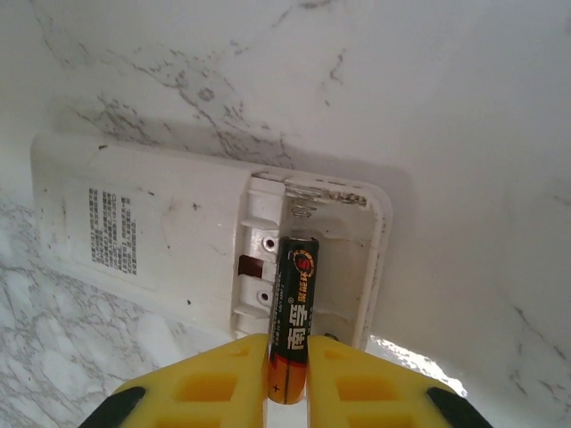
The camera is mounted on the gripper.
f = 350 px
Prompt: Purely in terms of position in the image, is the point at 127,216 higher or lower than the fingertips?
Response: In the image, the point at 127,216 appears higher than the fingertips.

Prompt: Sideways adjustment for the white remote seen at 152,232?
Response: Should be 41 millimetres to the left.

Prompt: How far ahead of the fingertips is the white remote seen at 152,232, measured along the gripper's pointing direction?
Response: 23 millimetres forward.

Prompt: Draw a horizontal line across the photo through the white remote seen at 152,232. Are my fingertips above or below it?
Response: In the photo, the fingertips are below the white remote seen at 152,232.

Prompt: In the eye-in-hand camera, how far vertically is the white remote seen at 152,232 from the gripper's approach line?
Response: Estimate: 24 millimetres up.

